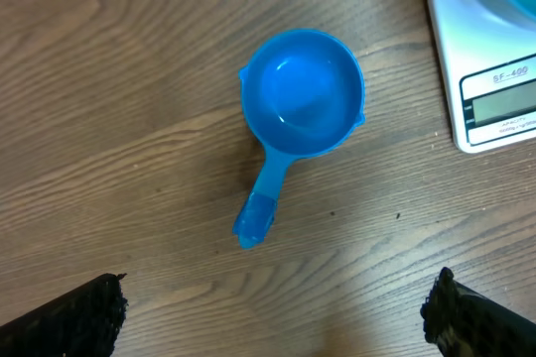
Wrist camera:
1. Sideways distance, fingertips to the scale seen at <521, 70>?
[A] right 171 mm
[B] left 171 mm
[A] right 171 mm
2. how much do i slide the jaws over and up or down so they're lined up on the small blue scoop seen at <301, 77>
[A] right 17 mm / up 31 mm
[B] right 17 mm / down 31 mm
[A] right 17 mm / up 31 mm
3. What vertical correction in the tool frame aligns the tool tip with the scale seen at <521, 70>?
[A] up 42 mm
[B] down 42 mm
[A] up 42 mm
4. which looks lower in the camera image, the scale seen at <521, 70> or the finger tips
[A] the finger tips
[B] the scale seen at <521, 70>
[A] the finger tips
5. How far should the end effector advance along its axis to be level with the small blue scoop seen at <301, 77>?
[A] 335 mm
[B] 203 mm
[B] 203 mm
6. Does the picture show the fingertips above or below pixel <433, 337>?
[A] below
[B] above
[B] above
